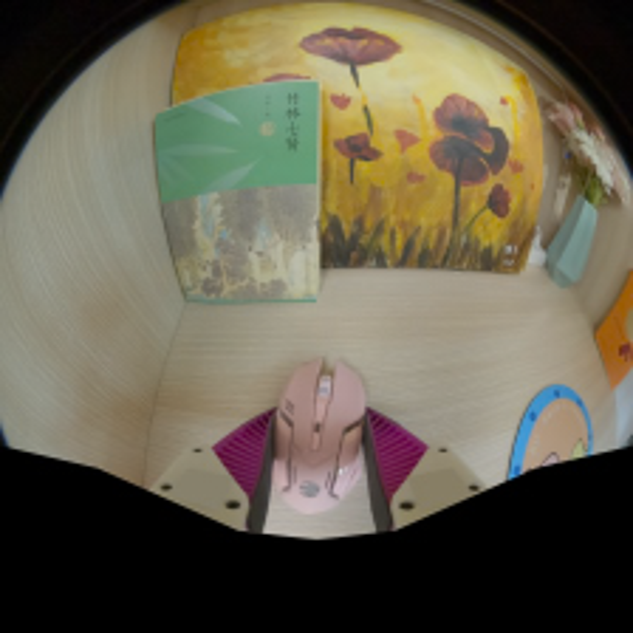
Operator: Compute the depth of the flower painting located at (397,137) in camera coordinates. Answer in inches. Format: JSON
Robot: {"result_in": 7.9}
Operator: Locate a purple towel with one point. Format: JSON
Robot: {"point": null}
Operator: is the camera less than 4 inches away from the surface at (380,380)
Format: JSON
Robot: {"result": false}
Operator: How much is the distance from the light wooden desk located at (453,340) to the surface at (154,267), in inches? Format: JSON
Robot: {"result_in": 12.8}
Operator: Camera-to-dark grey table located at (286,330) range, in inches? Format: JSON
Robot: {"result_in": null}
Operator: The surface at (481,190) is how far from the camera, in inches? Format: JSON
Robot: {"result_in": 8.9}
Operator: Can you see the green book? Format: JSON
Robot: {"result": true}
